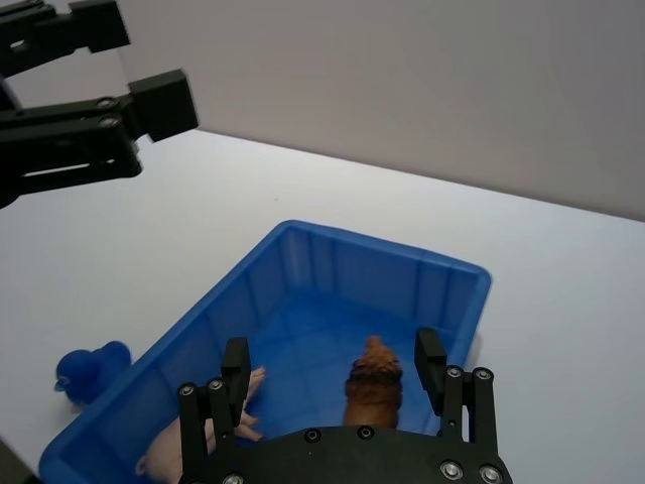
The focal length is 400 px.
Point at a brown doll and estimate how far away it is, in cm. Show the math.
Pixel: (374, 378)
Opposite edges: (347, 379), (402, 382)
Apparent size = sqrt((402 - 347)^2 + (382 - 379)^2) = 55 px
Physical size ≈ 3.1 cm
Depth = focal length * physical size / apparent size = 400 * 3.1 / 55 = 22.5 cm
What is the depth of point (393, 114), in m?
0.508
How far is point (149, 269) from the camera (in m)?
0.423
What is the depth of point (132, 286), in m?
0.405
